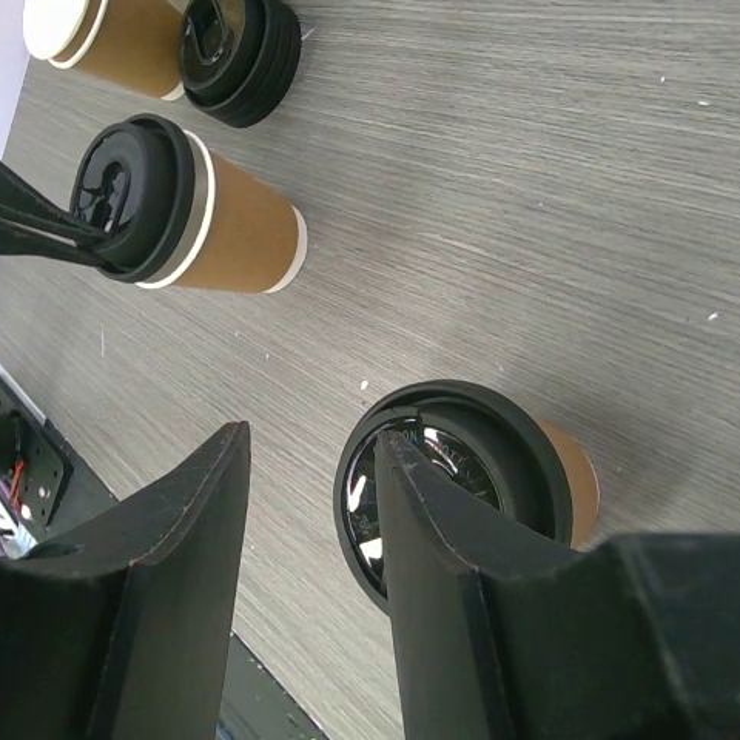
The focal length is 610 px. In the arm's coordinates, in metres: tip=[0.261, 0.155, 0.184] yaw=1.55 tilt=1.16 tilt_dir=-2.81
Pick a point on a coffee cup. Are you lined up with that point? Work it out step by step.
Coffee cup: pixel (122, 42)
Spot straight below the gripper: (543, 454)
Gap right in the picture ≈ -0.248 m
Gap up in the picture ≈ 0.284 m
Picture right, in the arm's axes = (cos(yaw), sin(yaw)) = (cos(1.55), sin(1.55)) = (0.021, 1.000)
Picture up, in the arm's axes = (-sin(yaw), cos(yaw)) = (-1.000, 0.021)
Move = gap right × picture right + gap up × picture up = -0.248 × (0.021, 1.000) + 0.284 × (-1.000, 0.021) = (-0.289, -0.242) m
New position = tip + move = (0.261, 0.155) + (-0.289, -0.242) = (-0.028, -0.087) m
Length of the move = √((-0.289)² + (-0.242)²) = 0.377 m
Lined up (within 0.02 m)? 0.377 ≥ 0.02, so no
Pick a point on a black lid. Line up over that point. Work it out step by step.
Black lid: pixel (131, 191)
Spot straight below the gripper: (543, 454)
Gap right in the picture ≈ -0.149 m
Gap up in the picture ≈ 0.125 m
Picture right, in the arm's axes = (cos(yaw), sin(yaw)) = (cos(1.55), sin(1.55)) = (0.021, 1.000)
Picture up, in the arm's axes = (-sin(yaw), cos(yaw)) = (-1.000, 0.021)
Move = gap right × picture right + gap up × picture up = -0.149 × (0.021, 1.000) + 0.125 × (-1.000, 0.021) = (-0.128, -0.146) m
New position = tip + move = (0.261, 0.155) + (-0.128, -0.146) = (0.133, 0.009) m
Length of the move = √((-0.128)² + (-0.146)²) = 0.194 m
Already lined up (within 0.02 m)? 0.194 ≥ 0.02, so no
